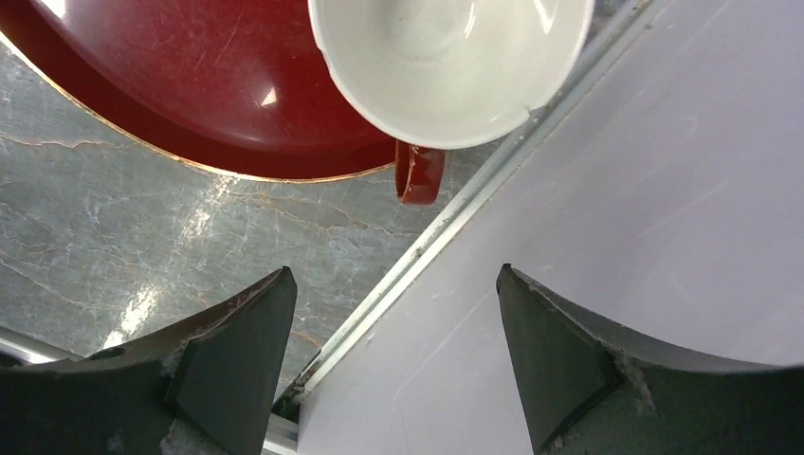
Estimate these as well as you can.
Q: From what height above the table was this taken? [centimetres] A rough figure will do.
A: The lens's height over the table is 26 cm.
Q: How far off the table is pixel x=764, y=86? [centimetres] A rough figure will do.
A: Measured up from the table, pixel x=764, y=86 is at 10 cm.
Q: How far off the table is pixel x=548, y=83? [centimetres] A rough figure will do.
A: Pixel x=548, y=83 is 8 cm above the table.
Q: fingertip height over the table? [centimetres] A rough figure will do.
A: The tool tip's height over the table is 13 cm.
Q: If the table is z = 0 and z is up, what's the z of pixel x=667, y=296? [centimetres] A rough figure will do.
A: Pixel x=667, y=296 is 14 cm above the table.
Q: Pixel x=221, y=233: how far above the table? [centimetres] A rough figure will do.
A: Measured up from the table, pixel x=221, y=233 is at 0 cm.
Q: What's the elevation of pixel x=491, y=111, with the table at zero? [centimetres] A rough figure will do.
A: Relative to the table, the height of pixel x=491, y=111 is 8 cm.
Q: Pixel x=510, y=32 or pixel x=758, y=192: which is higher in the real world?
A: Of pixel x=510, y=32 and pixel x=758, y=192, pixel x=758, y=192 is higher.
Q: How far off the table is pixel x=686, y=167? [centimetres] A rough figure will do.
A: Pixel x=686, y=167 is 10 cm above the table.
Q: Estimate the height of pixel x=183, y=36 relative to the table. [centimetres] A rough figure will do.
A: Measured up from the table, pixel x=183, y=36 is at 0 cm.
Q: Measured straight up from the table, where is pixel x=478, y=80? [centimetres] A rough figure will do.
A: Measured up from the table, pixel x=478, y=80 is at 5 cm.
